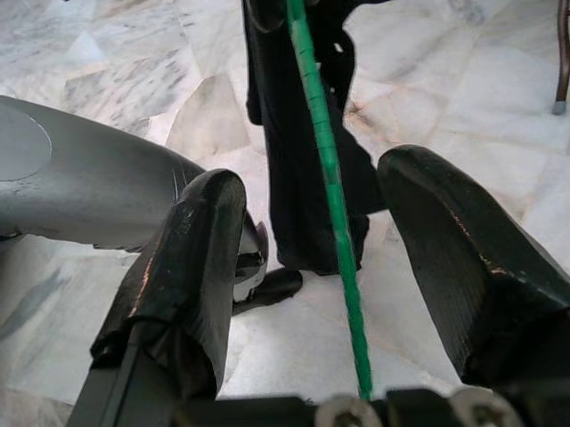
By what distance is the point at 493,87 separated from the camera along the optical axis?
3.035 feet

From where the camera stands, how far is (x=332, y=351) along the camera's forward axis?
2.299ft

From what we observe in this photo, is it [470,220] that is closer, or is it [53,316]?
[470,220]

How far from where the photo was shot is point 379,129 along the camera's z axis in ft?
3.076

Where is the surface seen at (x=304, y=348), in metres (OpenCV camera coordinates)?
(0.036, 0.283, 0.715)

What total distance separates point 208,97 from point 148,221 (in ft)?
3.027

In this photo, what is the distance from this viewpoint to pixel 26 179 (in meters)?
0.202

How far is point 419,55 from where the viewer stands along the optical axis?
40.18 inches

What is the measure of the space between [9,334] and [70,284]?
0.602 feet

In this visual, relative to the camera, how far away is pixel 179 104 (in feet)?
3.679

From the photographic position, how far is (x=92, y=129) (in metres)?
0.237

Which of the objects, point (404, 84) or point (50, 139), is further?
point (404, 84)

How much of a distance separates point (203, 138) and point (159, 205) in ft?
2.637

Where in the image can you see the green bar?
(329, 178)

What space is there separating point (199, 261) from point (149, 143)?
0.239 m

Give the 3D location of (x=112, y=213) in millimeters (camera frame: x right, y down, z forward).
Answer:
(-117, 4, 239)

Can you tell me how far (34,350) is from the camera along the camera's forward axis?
0.848 metres
